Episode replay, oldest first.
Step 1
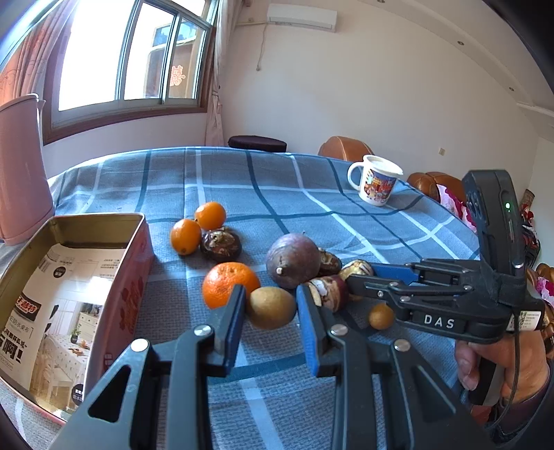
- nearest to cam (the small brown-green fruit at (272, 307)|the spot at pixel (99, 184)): The small brown-green fruit at (272, 307).
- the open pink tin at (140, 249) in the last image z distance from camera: 16.6 cm.
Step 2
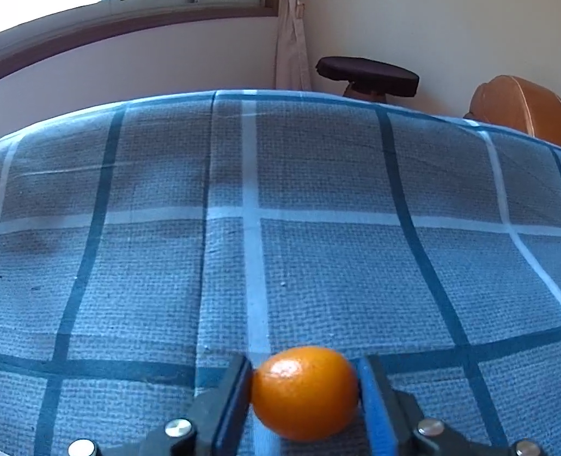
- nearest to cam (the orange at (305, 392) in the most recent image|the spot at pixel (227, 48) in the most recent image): The orange at (305, 392) in the most recent image.
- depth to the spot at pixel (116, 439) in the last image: 10.4 cm.
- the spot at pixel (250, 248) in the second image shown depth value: 18.7 cm.
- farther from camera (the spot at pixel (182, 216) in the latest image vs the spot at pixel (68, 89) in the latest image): The spot at pixel (68, 89) in the latest image.
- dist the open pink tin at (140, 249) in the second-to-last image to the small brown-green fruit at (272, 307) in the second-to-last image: 13.5 cm.
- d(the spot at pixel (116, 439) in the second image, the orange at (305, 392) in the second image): 8.3 cm.
